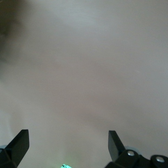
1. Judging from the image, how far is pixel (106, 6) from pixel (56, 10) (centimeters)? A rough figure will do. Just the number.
18
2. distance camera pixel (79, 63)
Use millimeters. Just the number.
519
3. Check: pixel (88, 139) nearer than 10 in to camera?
no
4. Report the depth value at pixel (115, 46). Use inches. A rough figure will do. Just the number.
19
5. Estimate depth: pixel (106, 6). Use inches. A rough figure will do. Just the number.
18
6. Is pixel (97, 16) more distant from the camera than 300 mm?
yes
